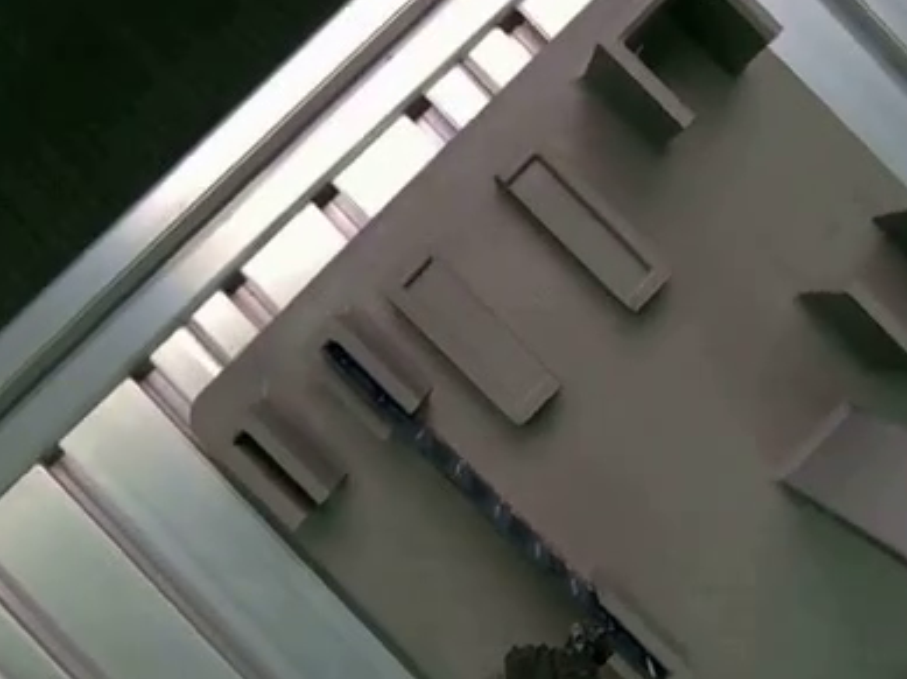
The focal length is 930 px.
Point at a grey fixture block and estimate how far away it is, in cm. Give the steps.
Location: (584, 281)
Edges: (419, 671), (904, 186)
Size in the image = sqrt((904 - 419)^2 + (671 - 186)^2) = 686 px
Physical size ≈ 21.1 cm
Distance from the camera = focal length * physical size / size in the image = 930 * 21.1 / 686 = 28.6 cm
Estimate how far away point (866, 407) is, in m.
0.282
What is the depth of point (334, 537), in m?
0.284
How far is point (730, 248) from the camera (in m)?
0.282
